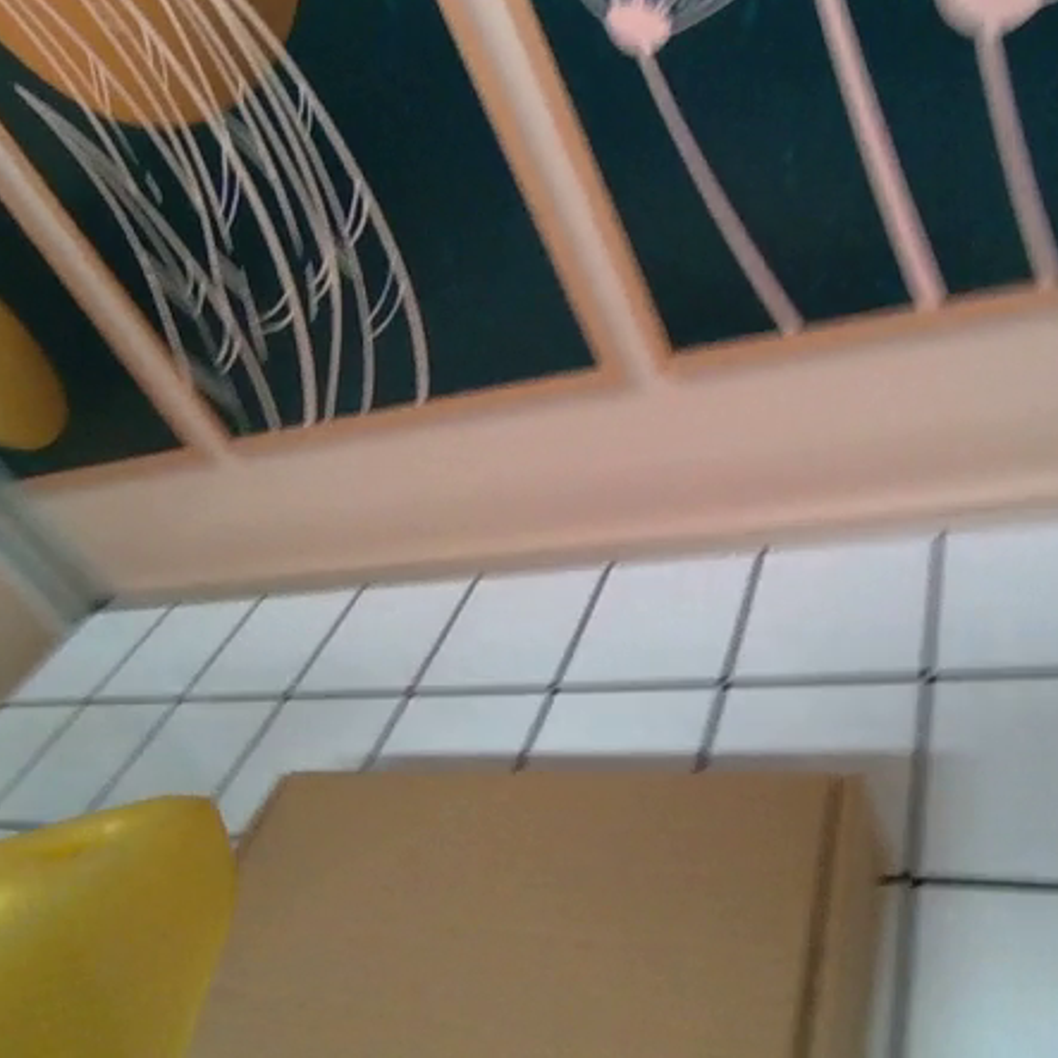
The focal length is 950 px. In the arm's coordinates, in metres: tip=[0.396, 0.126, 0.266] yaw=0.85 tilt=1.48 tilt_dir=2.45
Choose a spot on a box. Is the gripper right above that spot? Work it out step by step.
Box: at (550, 906)
Going straight down, the gripper lands: below the picture
Offset right in the picture ≈ -0.123 m
Offset up in the picture ≈ 0.151 m
Picture right, in the arm's axes = (cos(yaw), sin(yaw)) = (cos(0.85), sin(0.85)) = (0.660, 0.751)
Picture up, in the arm's axes = (-sin(yaw), cos(yaw)) = (-0.751, 0.660)
Move = offset right × picture right + offset up × picture up = -0.123 × (0.660, 0.751) + 0.151 × (-0.751, 0.660) = (-0.195, 0.007) m
Target = tip + move = (0.396, 0.126) + (-0.195, 0.007) = (0.201, 0.133) m
Distance to move = √((-0.195)² + 0.007²) = 0.195 m
Lined up (within 0.02 m)? 0.195 ≥ 0.02, so no
